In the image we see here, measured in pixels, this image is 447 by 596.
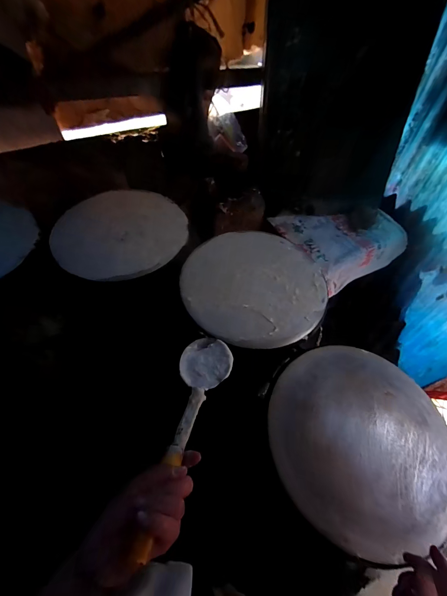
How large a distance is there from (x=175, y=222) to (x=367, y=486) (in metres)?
0.779

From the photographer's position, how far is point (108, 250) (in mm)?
739

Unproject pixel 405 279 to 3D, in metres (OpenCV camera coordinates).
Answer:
(0.763, -0.080, 1.111)

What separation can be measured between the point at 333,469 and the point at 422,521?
0.167 metres

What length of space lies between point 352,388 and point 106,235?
2.412 feet

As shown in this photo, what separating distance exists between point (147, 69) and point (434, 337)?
141.3 cm

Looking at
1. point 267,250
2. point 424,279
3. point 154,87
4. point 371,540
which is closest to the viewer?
point 371,540

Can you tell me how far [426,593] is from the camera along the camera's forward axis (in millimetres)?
336

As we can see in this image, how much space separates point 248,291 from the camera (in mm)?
671

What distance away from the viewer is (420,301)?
1.074 metres

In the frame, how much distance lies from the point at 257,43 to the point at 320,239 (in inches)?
26.85

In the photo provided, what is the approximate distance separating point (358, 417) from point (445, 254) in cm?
73.8

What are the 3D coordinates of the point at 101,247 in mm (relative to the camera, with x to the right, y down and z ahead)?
(-332, -139, 737)

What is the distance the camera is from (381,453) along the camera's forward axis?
51.3cm

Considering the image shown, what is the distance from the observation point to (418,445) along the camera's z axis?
535 mm

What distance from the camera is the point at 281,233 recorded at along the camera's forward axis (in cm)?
102.1

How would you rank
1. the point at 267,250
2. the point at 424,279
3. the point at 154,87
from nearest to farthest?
1. the point at 267,250
2. the point at 154,87
3. the point at 424,279

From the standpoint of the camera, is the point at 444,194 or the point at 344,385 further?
the point at 444,194

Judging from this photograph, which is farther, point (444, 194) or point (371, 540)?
point (444, 194)

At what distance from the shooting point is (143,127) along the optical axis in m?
0.971

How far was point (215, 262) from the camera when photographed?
721 millimetres

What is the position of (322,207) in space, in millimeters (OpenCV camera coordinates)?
(396, -362, 1061)

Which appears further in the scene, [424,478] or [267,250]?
[267,250]
